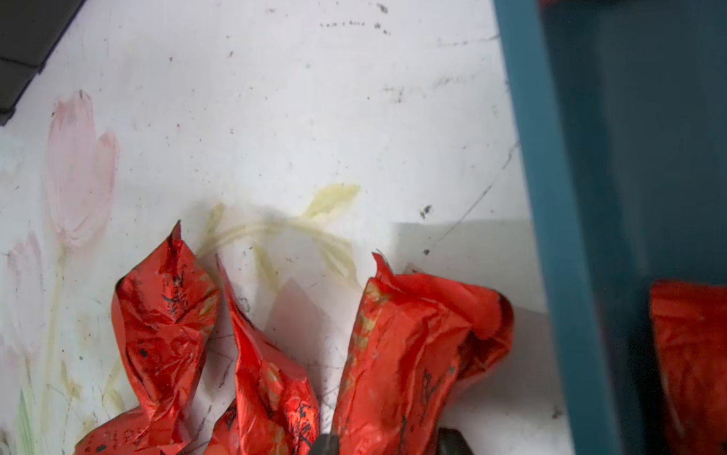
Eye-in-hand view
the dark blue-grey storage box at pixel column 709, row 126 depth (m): 0.086
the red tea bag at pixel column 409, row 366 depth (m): 0.094
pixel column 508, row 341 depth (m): 0.098
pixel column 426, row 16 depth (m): 0.134
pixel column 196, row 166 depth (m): 0.202
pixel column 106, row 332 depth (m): 0.251
